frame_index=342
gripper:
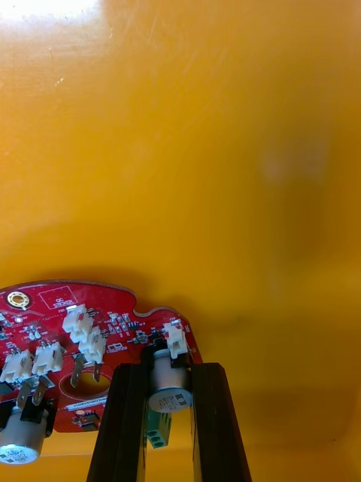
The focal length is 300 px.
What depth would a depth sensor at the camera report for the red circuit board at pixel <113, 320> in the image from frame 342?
about 9.8 cm
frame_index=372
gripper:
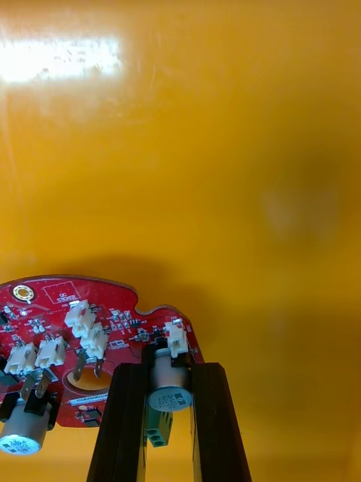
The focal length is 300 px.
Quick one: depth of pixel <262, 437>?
about 15.7 cm
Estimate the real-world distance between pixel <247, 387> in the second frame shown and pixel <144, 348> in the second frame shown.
about 6.9 cm
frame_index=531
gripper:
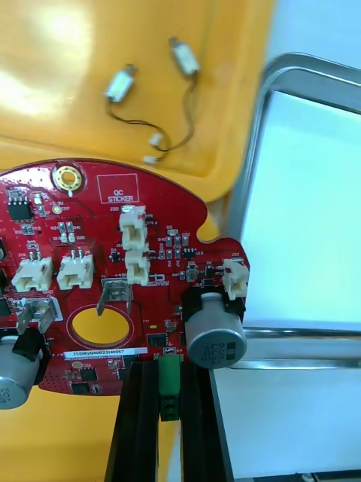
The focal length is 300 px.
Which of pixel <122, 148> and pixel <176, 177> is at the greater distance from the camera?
pixel <122, 148>
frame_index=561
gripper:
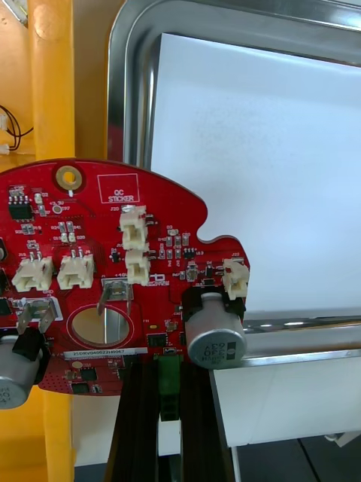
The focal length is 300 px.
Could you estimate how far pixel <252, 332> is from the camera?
about 26.9 cm
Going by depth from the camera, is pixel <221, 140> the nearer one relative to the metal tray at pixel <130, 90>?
no
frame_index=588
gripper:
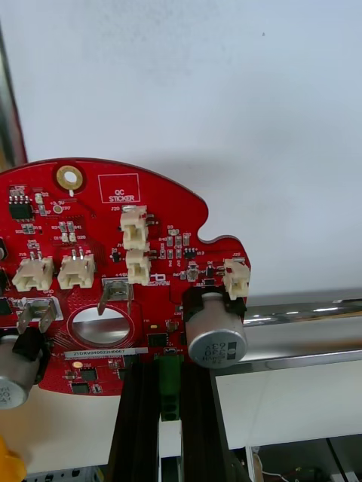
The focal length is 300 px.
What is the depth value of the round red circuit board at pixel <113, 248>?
about 8.5 cm
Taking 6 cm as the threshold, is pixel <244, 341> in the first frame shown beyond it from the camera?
yes
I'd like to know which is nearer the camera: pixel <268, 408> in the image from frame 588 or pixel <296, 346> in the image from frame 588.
pixel <296, 346> in the image from frame 588
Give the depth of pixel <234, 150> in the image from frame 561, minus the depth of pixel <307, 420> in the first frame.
6.9 cm
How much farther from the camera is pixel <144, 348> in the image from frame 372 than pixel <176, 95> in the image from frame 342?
2.5 cm
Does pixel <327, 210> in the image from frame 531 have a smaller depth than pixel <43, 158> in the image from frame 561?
no
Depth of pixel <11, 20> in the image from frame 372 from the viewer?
about 8.7 cm
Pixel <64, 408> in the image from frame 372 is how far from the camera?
about 12.1 cm
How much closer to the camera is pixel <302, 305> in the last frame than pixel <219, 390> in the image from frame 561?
10.8 cm
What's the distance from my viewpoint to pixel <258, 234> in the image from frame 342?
about 9.8 cm
